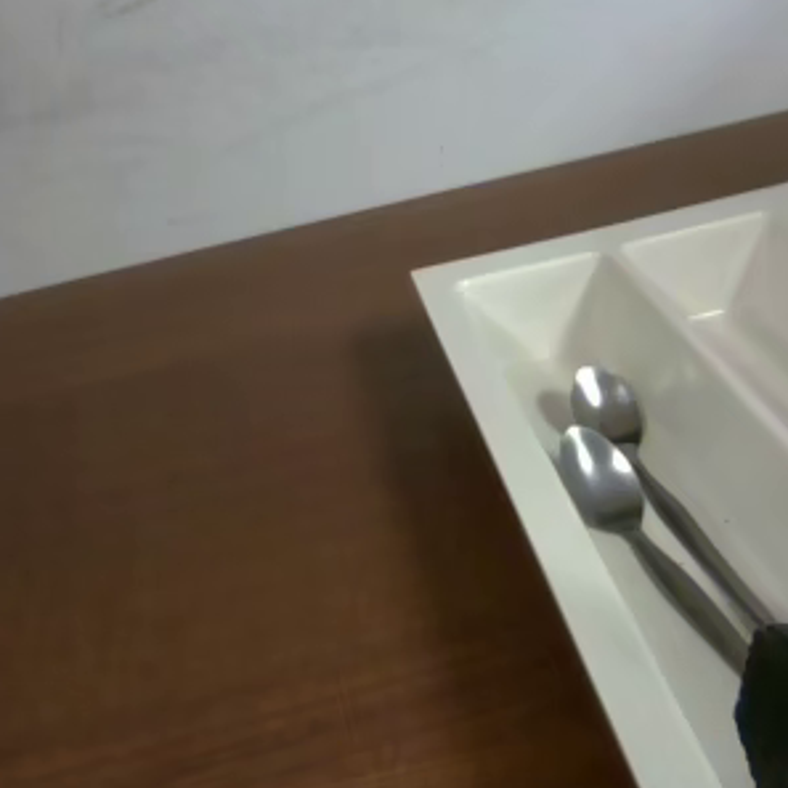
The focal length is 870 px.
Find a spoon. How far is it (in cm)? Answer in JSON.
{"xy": [598, 476], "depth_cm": 32.5}
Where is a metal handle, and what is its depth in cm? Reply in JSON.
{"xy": [675, 516], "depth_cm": 32.4}
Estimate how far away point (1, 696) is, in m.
0.318
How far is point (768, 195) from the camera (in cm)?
41.5
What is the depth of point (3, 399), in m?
0.500
